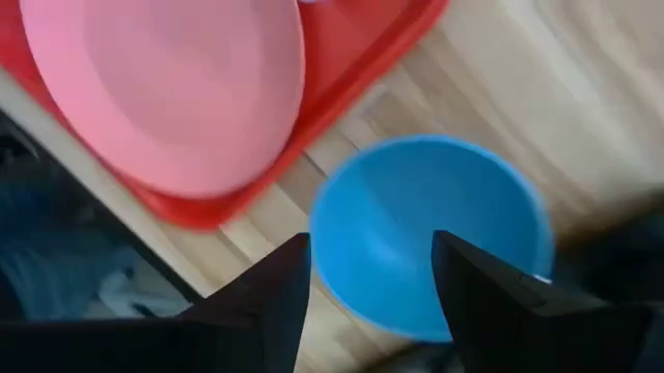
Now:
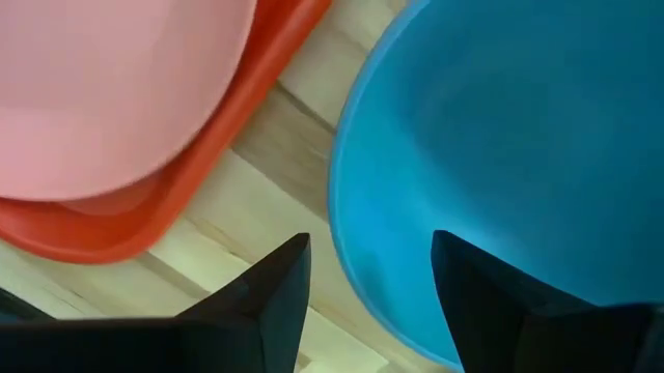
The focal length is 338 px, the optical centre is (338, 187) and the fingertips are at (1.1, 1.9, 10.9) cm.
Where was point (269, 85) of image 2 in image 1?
[299, 154]
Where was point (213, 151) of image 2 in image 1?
[265, 184]
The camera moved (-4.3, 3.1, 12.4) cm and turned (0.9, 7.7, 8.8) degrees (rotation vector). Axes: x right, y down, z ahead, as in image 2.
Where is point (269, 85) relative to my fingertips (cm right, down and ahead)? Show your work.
Match in image 1: (299, 154)
Lens distortion: small
Without the rotation = (299, 154) rotated by (-0.9, -7.7, -8.8) degrees = (248, 169)
Shift in y = 169 - 85 = 84 px
Pixels from centre = 169 - 187 = -18 px
Depth = (focal length · move down - pixels from centre · move ahead) / shift = (338 · 3.1 - (-18) · 12.4) / 84 = (1047.8 - (-223.2)) / 84 = 1271 / 84 = 15.1 cm
Right of the camera = (x - centre x) · depth / focal length = (269 - 338) · 15.1 / 338 = -3.1 cm
Down from the camera = (y - centre y) · depth / focal length = (85 - 187) · 15.1 / 338 = -4.6 cm
Offset = (right, down, depth) - fingertips = (-3.1, -4.6, 15.1) - (1.1, 1.9, 10.9) = (-4.2, -6.5, 4.2) cm
Between the fingers? no
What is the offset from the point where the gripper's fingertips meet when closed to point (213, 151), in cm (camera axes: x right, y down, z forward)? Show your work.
Match in image 1: (265, 184)
Lens distortion: small
Without the rotation = (265, 184) rotated by (-0.9, -7.7, -8.8) degrees = (217, 205)
Shift in y = 205 - 151 = 54 px
Pixels from centre = 205 - 187 = 18 px
Depth = (focal length · move down - pixels from centre · move ahead) / shift = (338 · 3.1 - 18 · 12.4) / 54 = (1047.8 - 223.2) / 54 = 824.6 / 54 = 15.3 cm
Right of the camera = (x - centre x) · depth / focal length = (213 - 338) · 15.3 / 338 = -5.7 cm
Down from the camera = (y - centre y) · depth / focal length = (151 - 187) · 15.3 / 338 = -1.6 cm
Offset = (right, down, depth) - fingertips = (-5.7, -1.6, 15.3) - (1.1, 1.9, 10.9) = (-6.8, -3.5, 4.4) cm
Between the fingers? no
